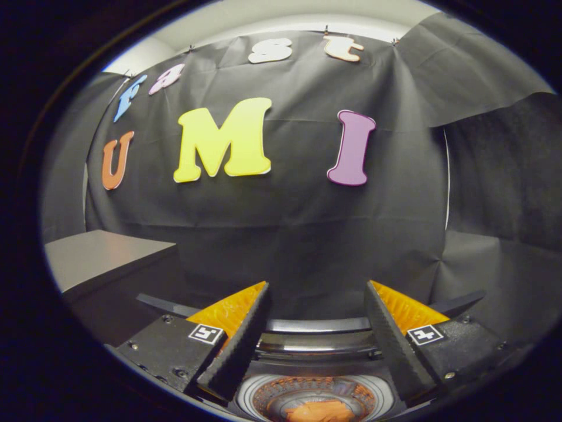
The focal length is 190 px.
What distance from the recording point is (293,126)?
16.76 inches

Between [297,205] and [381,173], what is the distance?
23.2 cm

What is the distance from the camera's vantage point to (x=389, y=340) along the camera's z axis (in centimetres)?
6.1

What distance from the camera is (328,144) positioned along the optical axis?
1.379 ft

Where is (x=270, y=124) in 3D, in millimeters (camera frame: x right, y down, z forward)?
(-37, -248, 432)

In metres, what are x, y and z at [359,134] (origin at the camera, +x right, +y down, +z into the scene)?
(0.185, -0.222, 0.404)

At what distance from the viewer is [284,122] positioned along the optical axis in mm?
427

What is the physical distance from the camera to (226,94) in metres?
0.438

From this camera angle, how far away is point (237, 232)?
1.566 ft

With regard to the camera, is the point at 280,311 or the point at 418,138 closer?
the point at 418,138

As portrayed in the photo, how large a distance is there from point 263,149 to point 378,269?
46.6cm

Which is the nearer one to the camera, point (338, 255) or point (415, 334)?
point (415, 334)

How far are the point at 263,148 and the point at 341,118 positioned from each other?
21.3cm

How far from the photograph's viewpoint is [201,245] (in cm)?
50.0

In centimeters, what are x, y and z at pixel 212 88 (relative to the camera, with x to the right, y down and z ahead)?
(-24.9, -43.6, 44.3)

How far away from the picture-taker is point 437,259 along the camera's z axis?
1.298ft

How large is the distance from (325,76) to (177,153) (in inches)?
19.57

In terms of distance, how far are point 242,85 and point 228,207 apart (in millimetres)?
413

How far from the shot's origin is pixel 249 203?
464 mm

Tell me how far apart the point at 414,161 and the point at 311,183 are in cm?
28.8
